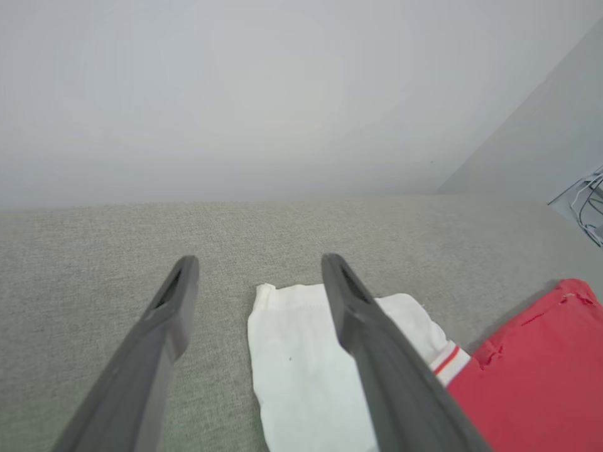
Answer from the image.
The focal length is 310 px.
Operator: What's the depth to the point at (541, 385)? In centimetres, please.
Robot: Around 28.5 centimetres
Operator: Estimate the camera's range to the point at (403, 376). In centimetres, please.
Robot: Around 6.7 centimetres
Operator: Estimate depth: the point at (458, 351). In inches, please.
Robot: Around 10.9 inches
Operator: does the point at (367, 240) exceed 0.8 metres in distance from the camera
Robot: No
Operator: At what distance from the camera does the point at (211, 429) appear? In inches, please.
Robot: Around 7.0 inches
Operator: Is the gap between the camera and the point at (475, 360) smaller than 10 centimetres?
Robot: No
